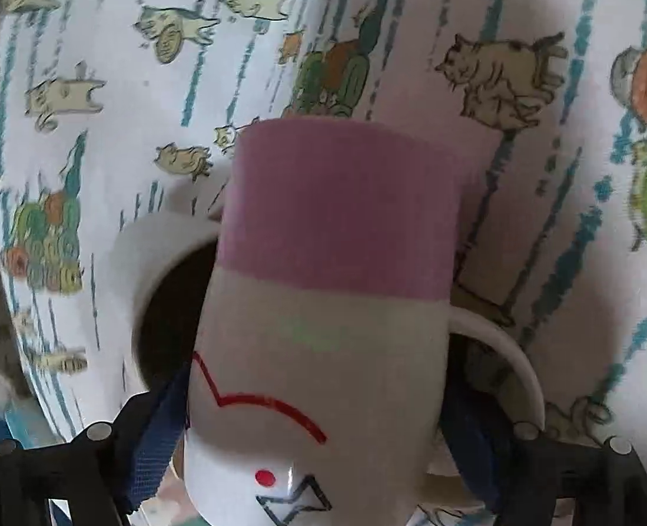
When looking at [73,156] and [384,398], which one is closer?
[384,398]

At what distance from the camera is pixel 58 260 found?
197mm

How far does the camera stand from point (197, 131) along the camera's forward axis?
22.3 cm

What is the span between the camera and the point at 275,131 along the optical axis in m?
0.075

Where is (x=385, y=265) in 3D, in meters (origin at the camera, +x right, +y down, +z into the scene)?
(0.013, 0.001, 0.073)

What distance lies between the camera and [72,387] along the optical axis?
0.243 meters

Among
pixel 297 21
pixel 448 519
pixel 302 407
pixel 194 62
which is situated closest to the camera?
pixel 302 407

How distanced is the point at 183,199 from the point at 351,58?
0.167 m

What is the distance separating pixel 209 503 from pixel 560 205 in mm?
125

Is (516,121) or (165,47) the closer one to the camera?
(516,121)

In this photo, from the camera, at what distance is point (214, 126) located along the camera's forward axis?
0.225m

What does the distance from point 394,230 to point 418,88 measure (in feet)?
0.222

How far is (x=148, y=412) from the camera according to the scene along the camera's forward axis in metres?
0.077

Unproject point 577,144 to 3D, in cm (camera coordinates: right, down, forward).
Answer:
(6.9, -3.2, 7.6)

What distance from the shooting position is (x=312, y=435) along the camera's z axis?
2.79 inches

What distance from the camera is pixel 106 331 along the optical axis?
0.801 ft

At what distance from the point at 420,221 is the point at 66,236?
0.225 meters

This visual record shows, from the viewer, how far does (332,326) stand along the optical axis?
72mm

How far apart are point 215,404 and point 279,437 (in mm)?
18

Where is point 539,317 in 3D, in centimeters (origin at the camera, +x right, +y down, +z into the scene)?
(6.3, 1.6, 9.2)

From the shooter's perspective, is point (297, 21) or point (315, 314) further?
point (297, 21)

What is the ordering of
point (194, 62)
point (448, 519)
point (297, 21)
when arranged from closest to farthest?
1. point (448, 519)
2. point (297, 21)
3. point (194, 62)

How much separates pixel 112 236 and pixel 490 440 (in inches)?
9.57
